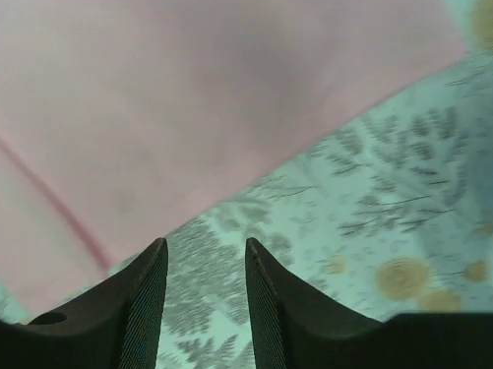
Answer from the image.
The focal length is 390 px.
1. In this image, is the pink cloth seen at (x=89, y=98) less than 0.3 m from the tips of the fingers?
yes
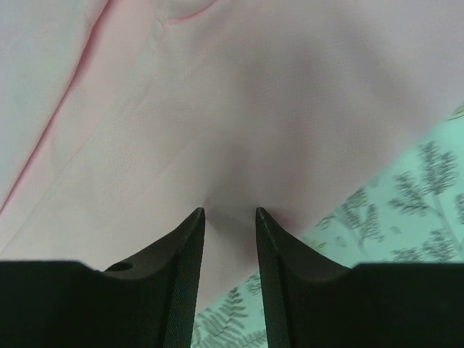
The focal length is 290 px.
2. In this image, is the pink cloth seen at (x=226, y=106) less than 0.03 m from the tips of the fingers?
no
